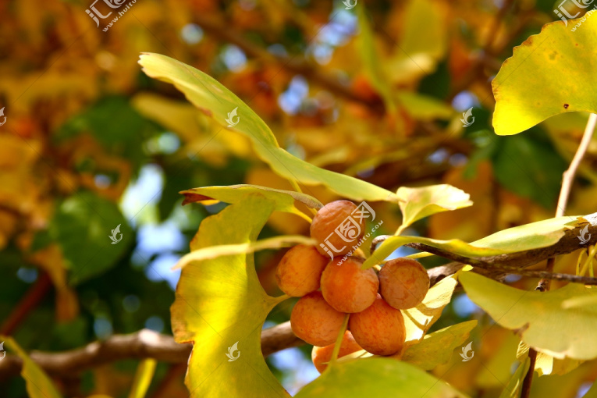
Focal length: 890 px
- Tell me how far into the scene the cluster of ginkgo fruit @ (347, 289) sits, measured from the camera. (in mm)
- 302 millimeters.
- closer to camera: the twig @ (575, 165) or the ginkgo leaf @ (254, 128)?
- The ginkgo leaf.
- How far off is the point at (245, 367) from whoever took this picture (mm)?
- 323 millimeters.
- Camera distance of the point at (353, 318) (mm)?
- 317 millimeters.
